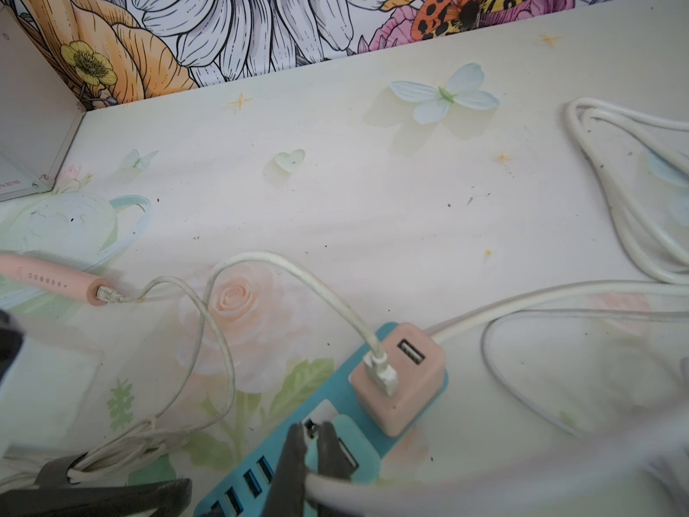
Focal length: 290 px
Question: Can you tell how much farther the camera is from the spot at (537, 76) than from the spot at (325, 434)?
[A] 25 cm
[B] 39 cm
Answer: A

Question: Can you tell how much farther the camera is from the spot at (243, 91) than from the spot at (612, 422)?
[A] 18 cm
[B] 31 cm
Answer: A

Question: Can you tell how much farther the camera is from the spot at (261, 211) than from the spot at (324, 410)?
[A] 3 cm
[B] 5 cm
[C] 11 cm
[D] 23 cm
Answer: C

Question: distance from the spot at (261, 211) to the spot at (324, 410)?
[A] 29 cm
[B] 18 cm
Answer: B

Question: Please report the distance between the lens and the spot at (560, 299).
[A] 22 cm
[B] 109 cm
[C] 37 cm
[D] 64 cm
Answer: A

